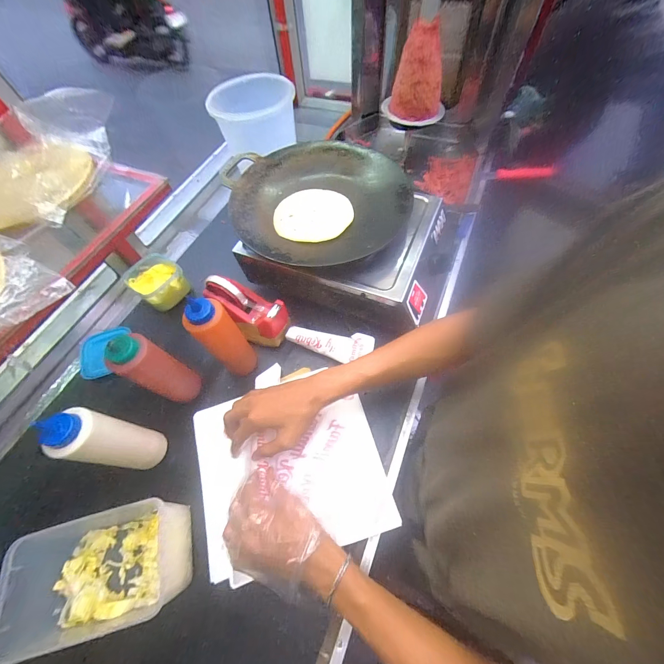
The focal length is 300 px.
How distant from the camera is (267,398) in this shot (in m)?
0.433

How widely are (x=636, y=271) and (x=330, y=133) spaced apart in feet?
2.820

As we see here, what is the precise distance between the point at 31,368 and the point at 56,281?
17.10 inches

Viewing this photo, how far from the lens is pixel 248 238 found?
51.3cm

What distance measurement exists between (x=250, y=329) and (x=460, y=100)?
0.737 metres

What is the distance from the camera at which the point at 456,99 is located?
28.63 inches

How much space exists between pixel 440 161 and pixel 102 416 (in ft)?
2.829

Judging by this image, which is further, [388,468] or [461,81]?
[461,81]

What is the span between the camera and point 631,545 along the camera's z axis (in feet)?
0.524

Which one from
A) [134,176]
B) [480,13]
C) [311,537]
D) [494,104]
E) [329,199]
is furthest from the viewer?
[494,104]

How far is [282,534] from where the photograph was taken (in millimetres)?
364

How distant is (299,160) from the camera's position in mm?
609

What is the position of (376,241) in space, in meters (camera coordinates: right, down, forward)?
(0.074, -0.149, 0.498)

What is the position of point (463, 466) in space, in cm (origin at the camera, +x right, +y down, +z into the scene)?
(14.2, 14.6, 32.5)

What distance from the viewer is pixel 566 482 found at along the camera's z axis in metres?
0.198

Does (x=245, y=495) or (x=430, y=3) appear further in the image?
(x=430, y=3)

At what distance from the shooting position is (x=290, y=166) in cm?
60.0

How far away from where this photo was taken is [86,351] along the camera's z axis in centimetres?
59.8

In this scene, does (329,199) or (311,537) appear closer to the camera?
(311,537)

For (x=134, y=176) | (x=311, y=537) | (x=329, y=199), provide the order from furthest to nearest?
(x=329, y=199) > (x=134, y=176) > (x=311, y=537)

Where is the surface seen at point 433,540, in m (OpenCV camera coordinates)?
(0.116, 0.238, 0.343)

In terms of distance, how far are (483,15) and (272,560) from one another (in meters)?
1.051

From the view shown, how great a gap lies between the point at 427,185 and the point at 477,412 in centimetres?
57.1
